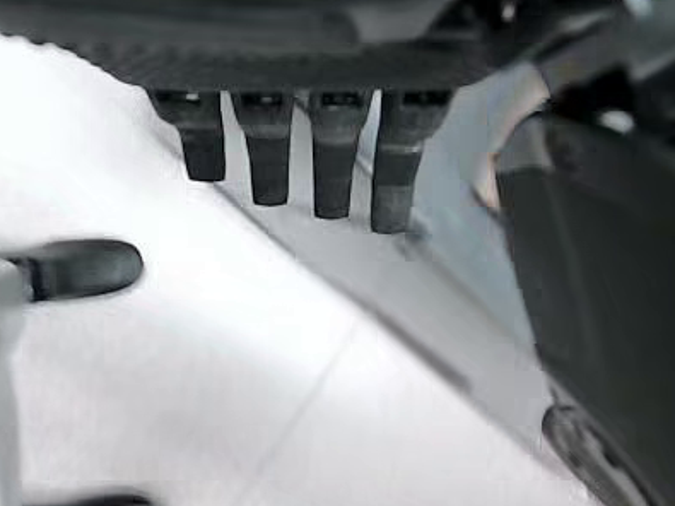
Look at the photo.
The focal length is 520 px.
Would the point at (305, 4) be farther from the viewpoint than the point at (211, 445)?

no

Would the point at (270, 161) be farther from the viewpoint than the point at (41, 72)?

no

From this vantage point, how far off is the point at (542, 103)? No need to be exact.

0.08 m

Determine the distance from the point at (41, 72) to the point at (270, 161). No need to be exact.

0.49 m

